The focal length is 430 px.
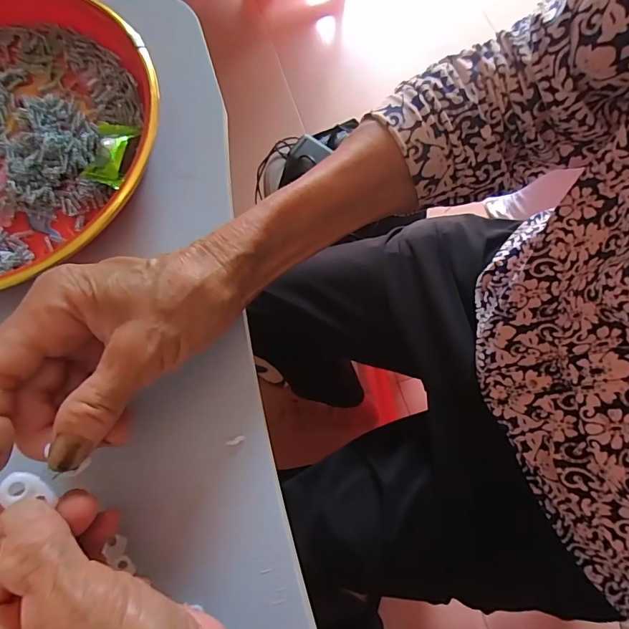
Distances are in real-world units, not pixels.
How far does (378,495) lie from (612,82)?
381mm

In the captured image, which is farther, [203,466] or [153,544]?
[203,466]

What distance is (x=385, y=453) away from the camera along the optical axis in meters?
0.46

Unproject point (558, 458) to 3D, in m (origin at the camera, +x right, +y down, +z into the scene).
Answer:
(0.167, 0.099, 0.295)

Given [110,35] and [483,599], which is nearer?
[110,35]

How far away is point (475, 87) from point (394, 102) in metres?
0.05

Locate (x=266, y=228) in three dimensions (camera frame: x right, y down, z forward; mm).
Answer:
(-25, -44, 219)

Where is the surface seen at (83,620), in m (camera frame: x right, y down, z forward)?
(-0.069, 0.092, 0.129)

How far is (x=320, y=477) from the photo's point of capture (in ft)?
1.54

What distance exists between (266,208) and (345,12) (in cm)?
153.2

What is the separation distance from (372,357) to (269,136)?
1.00 meters

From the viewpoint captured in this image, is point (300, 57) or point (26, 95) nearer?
point (26, 95)

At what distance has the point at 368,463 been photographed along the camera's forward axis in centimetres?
45.8

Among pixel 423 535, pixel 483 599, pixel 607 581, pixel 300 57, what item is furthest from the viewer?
pixel 300 57

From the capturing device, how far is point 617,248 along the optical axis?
25.8 cm

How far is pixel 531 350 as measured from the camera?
1.063 ft

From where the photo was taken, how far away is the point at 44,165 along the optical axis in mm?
269

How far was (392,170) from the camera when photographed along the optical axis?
0.25 m

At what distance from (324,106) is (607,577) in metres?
1.42

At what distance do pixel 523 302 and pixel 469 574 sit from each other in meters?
0.26

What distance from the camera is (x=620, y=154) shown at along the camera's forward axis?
0.793ft

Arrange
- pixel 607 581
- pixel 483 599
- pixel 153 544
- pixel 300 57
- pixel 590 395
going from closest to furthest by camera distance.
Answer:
pixel 153 544 → pixel 590 395 → pixel 607 581 → pixel 483 599 → pixel 300 57

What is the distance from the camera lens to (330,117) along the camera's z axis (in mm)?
1443
